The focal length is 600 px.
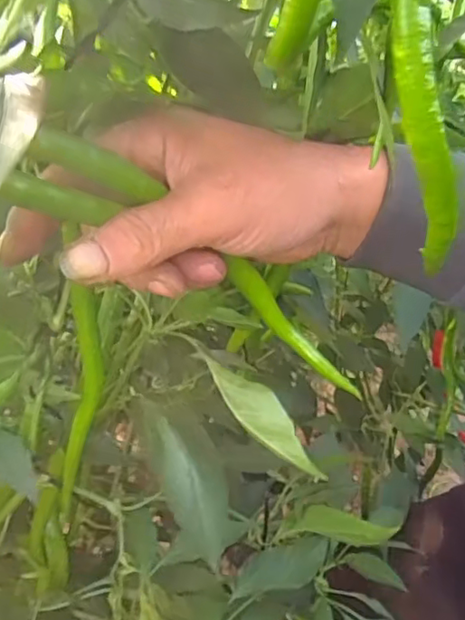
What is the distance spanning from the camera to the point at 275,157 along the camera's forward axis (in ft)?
0.889

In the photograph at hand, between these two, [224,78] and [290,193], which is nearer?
[290,193]

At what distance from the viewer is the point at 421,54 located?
6.42 inches

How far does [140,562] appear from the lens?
0.352 m

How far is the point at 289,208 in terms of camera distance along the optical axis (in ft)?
0.863

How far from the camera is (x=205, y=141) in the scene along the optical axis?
0.881 ft

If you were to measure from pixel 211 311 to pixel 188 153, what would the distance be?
0.357ft

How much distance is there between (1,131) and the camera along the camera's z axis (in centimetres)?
19.2

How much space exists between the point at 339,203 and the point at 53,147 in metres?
0.125

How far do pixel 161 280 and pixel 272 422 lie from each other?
86 mm

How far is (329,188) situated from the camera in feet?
0.900

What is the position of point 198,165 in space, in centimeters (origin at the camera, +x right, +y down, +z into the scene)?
(-1.3, -6.2, 26.1)

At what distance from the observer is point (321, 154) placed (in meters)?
0.286

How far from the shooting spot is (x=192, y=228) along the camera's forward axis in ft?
0.812

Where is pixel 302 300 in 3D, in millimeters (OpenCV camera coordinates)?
(52, -7, 428)

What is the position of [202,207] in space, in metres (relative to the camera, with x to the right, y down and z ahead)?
(-0.011, -0.041, 0.248)

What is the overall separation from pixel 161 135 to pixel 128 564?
0.234 metres

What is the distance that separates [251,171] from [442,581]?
1.463 feet

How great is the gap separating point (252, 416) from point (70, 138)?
0.480 ft
